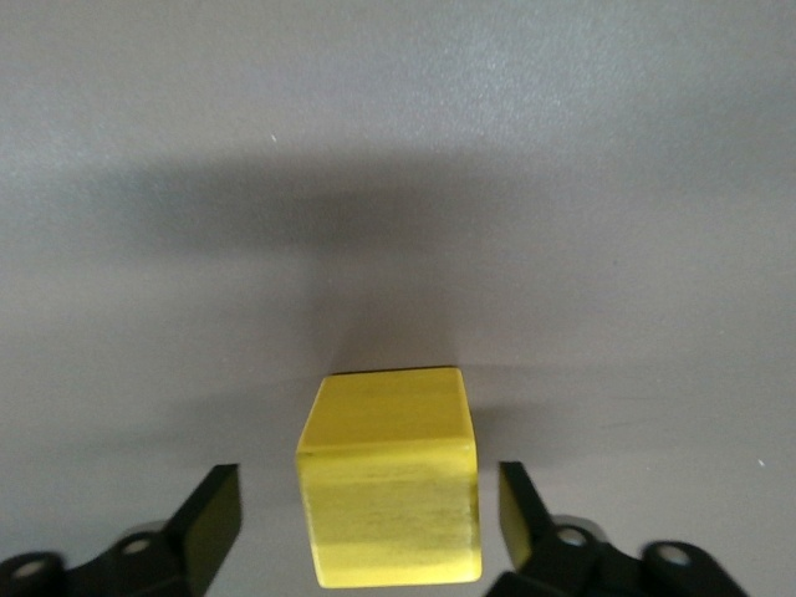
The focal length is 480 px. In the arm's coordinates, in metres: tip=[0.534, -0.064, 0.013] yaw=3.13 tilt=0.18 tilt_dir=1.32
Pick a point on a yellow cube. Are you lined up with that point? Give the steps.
Yellow cube: pixel (386, 454)
Going straight down, the gripper lands at: (369, 475)
Offset right in the image ≈ 0.008 m
Offset up in the image ≈ 0.026 m
Image right, in the arm's axes = (cos(yaw), sin(yaw)) = (cos(3.13), sin(3.13)) = (-1.000, 0.012)
Image up, in the arm's axes = (-sin(yaw), cos(yaw)) = (-0.012, -1.000)
Move = offset right · image right + offset up · image up = 0.008 · (-1.000, 0.012) + 0.026 · (-0.012, -1.000) = (-0.008, -0.026) m
Target = tip + move = (0.534, -0.064) + (-0.008, -0.026) = (0.526, -0.090) m
Distance to move = √((-0.008)² + (-0.026)²) = 0.027 m
Lined up (within 0.02 m)? 0.027 ≥ 0.02, so no
